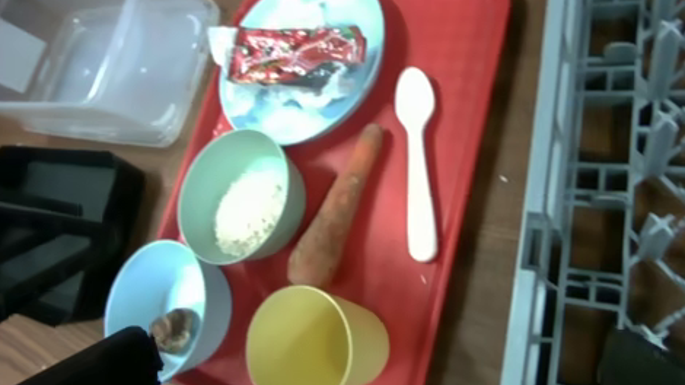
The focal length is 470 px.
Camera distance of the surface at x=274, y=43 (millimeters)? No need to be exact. 435 millimetres
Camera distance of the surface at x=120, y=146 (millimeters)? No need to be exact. 582 millimetres
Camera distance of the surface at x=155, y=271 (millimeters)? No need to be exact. 455 millimetres
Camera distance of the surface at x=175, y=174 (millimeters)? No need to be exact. 523 millimetres
